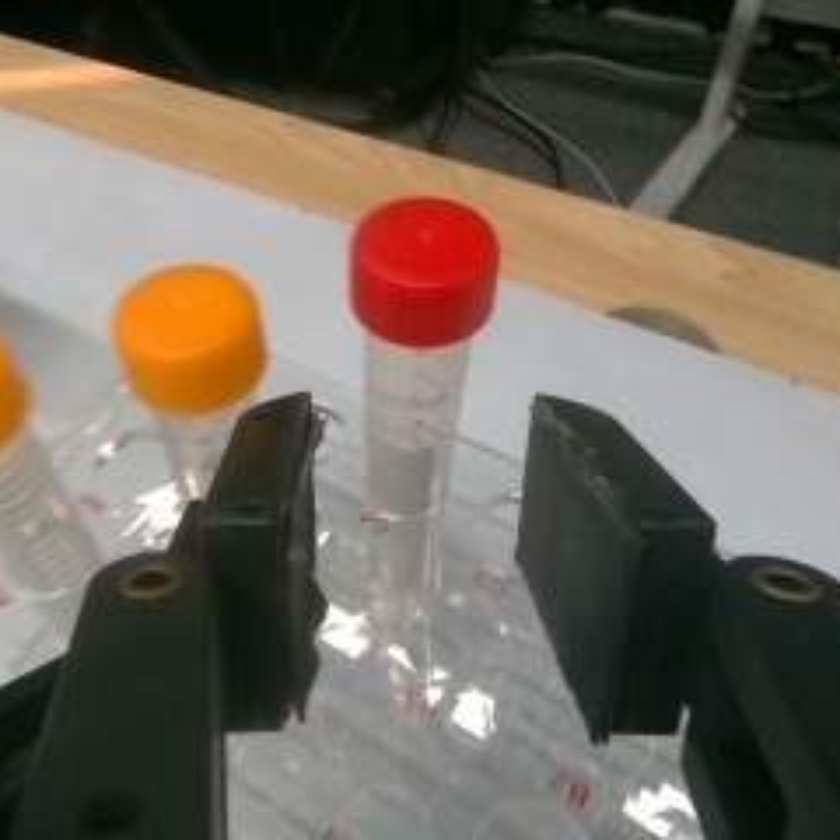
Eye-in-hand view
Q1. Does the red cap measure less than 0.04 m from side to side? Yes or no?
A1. Yes

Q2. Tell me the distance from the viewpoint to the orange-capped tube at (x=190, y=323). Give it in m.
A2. 0.104 m

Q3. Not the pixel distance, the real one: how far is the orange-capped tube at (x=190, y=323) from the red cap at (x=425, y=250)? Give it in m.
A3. 0.033 m

